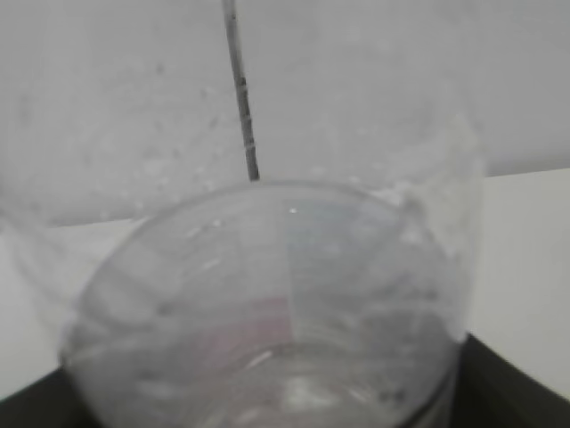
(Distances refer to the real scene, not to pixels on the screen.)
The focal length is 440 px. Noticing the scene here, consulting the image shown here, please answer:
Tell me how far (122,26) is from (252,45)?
8.5 cm

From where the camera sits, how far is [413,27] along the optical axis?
295mm

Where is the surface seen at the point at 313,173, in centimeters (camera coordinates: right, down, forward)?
(2.2, -2.0, 34.9)

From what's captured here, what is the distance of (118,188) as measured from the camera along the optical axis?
351mm

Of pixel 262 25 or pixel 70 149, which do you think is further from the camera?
pixel 70 149

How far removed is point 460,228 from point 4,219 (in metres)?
0.346

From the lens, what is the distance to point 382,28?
11.58 inches

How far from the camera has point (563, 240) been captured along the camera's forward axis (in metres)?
0.262

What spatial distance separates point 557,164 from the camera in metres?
0.363

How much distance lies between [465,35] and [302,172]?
0.149 metres

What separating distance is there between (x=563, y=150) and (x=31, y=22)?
0.401 metres

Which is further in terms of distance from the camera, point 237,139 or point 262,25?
point 237,139

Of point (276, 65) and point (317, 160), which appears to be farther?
point (317, 160)

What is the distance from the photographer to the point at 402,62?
308mm

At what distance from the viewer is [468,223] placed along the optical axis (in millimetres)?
294

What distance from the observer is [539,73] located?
1.049 feet

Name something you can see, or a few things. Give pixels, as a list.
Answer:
- bottle [266,268]

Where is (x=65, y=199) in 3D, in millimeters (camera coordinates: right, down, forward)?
(-177, 0, 355)
